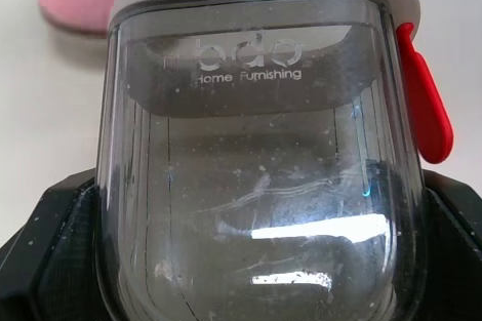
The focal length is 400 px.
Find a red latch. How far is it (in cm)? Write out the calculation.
Position in the image: (425, 108)
Opposite edges: (401, 25), (441, 161)
Size in the image = √((441 - 401)² + (161 - 25)²) = 142 px
True size ≈ 3.3 cm
Depth = focal length × true size / size in the image = 400 × 3.3 / 142 = 9.3 cm
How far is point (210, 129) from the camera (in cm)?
8.5
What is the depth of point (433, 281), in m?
0.07
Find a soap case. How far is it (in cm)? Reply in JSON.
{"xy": [259, 215], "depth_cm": 7.8}
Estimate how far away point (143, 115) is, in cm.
8.6
